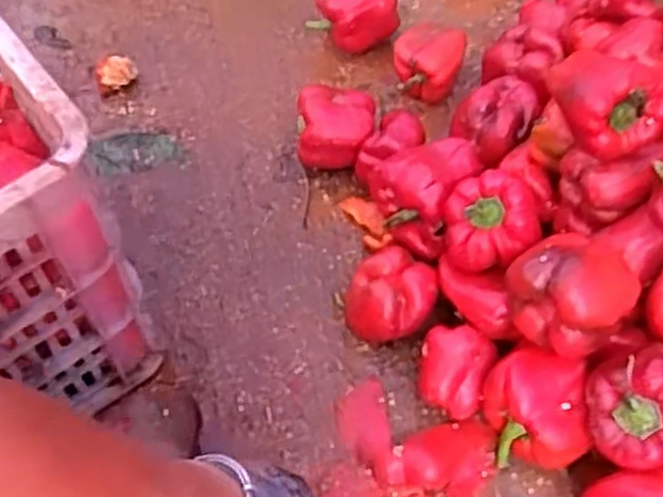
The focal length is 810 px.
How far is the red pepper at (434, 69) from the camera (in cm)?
88.6
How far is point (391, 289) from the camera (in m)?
0.697
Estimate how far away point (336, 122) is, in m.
0.793
